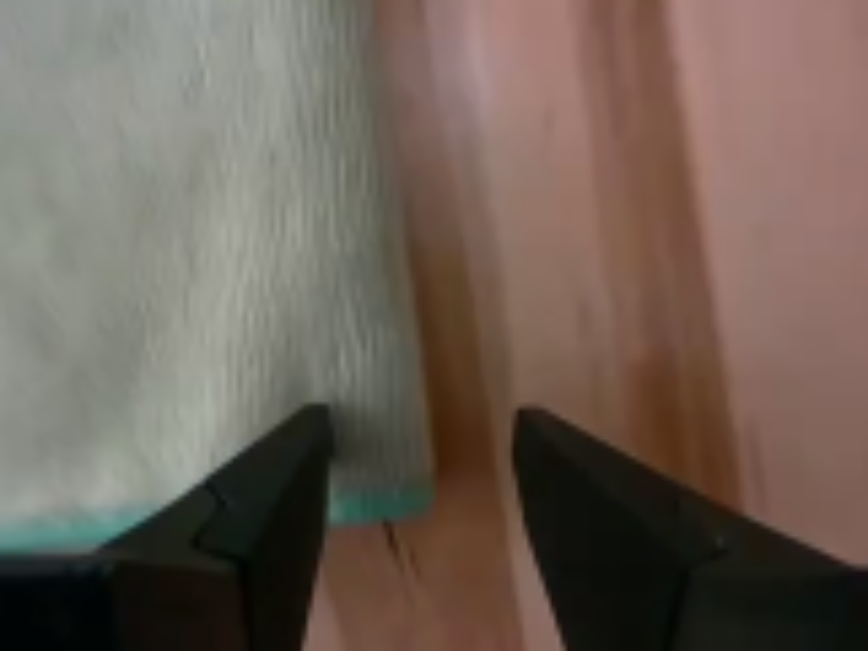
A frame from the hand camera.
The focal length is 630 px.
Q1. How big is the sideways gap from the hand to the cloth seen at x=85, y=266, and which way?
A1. 6.8 cm to the left

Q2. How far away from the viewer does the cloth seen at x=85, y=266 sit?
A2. Around 12.2 cm

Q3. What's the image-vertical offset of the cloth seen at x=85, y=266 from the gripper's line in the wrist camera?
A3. 2.5 cm up

